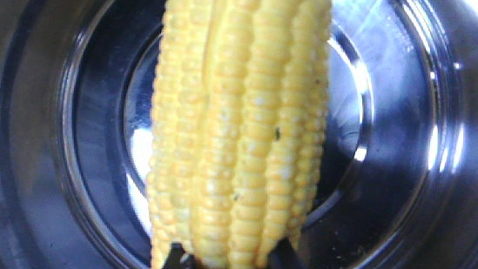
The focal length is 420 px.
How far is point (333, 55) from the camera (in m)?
0.20
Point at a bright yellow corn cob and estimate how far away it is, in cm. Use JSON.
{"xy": [242, 82], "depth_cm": 8.7}
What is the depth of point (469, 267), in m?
0.13
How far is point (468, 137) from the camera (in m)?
0.17
